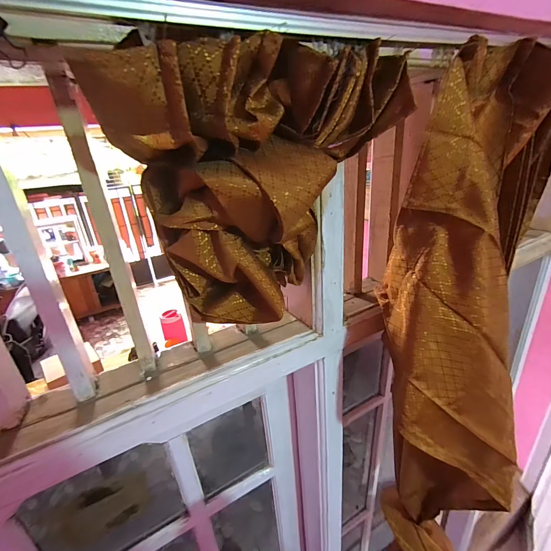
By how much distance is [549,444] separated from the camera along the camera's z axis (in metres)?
1.594

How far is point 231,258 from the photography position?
10.94 inches

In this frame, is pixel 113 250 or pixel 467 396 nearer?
pixel 113 250

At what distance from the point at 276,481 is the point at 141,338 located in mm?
425

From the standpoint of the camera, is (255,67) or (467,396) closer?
(255,67)

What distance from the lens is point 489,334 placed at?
32.4 centimetres

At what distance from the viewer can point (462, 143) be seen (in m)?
0.296

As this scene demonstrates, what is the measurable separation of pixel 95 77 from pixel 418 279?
0.329m

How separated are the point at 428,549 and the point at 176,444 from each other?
0.597 metres

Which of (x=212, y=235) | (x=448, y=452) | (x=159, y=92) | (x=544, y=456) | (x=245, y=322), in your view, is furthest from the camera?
(x=544, y=456)

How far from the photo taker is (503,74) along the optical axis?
32.5 cm

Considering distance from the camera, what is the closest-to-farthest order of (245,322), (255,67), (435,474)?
(255,67), (245,322), (435,474)

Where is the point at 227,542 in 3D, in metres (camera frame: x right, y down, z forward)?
(-0.263, 1.463, 1.636)

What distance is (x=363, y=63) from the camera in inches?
9.25

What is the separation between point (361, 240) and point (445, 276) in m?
0.149

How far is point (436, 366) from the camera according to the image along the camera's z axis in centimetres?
33.5

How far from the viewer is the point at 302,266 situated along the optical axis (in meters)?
0.342

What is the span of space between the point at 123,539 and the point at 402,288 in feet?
1.814

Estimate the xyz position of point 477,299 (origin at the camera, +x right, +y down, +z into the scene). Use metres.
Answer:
(0.211, 0.025, 0.312)

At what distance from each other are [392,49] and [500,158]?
0.681 feet

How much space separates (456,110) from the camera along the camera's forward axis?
0.288m

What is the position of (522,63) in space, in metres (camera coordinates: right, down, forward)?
(0.262, -0.225, 0.318)

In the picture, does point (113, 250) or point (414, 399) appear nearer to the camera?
point (113, 250)
